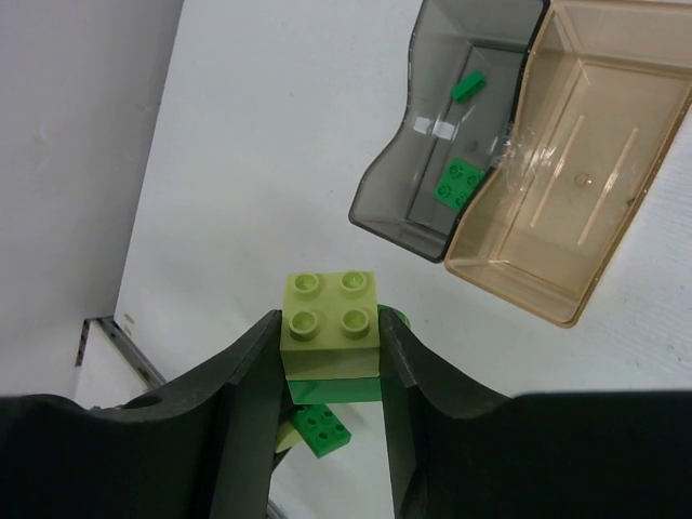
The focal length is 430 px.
farther from camera (pixel (431,301) vs the tan box at pixel (584,163)) = Pixel (431,301).
the smoky grey box at pixel (388,195) camera depth = 32.5 centimetres.
estimated depth of pixel (482,50) = 30.9 centimetres.
depth to pixel (455,391) = 7.6 centimetres.
the dark green brick at pixel (334,388) range from camera = 14.8 centimetres.
